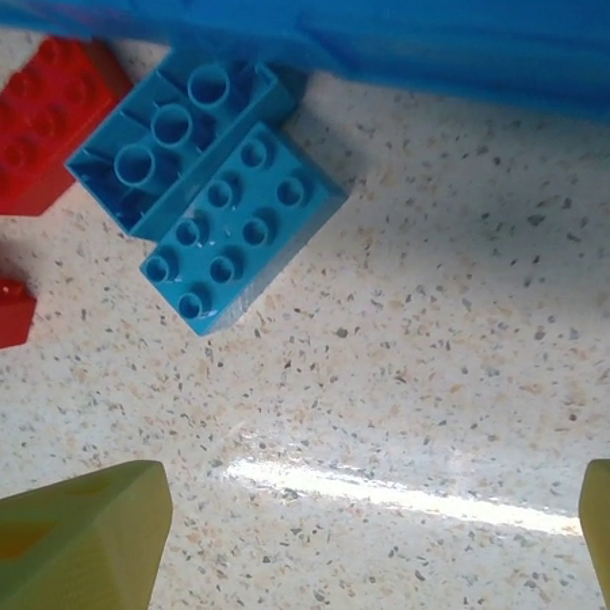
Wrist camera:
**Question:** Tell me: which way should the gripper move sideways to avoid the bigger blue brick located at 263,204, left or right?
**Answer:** Right.

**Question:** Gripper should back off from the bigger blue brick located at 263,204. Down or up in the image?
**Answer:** Down.

